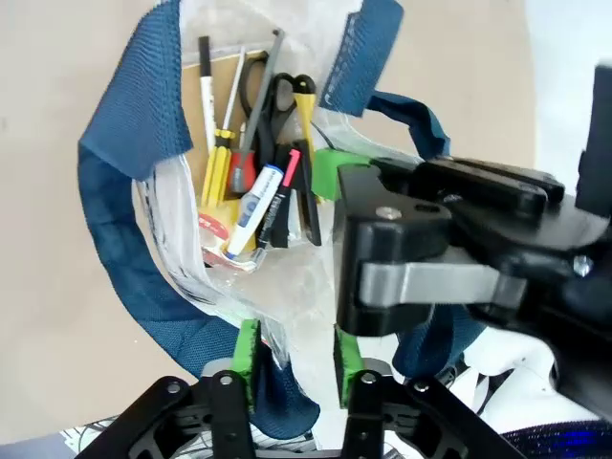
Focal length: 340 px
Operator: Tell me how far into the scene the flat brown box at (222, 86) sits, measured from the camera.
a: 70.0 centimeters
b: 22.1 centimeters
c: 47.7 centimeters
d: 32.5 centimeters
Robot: d: 32.5 centimeters
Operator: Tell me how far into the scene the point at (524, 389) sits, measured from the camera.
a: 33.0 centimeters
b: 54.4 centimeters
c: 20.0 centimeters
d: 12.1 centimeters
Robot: b: 54.4 centimeters
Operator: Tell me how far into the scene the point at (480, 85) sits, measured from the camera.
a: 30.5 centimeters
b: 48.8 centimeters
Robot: b: 48.8 centimeters
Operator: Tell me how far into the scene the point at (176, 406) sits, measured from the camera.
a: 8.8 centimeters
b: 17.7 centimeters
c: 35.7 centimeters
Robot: a: 8.8 centimeters
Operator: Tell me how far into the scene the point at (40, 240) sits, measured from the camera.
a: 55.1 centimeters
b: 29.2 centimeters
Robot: b: 29.2 centimeters
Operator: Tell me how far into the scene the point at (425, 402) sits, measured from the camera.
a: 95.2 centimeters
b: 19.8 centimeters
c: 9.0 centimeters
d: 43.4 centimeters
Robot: c: 9.0 centimeters
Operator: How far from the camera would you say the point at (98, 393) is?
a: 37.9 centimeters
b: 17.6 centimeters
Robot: a: 37.9 centimeters
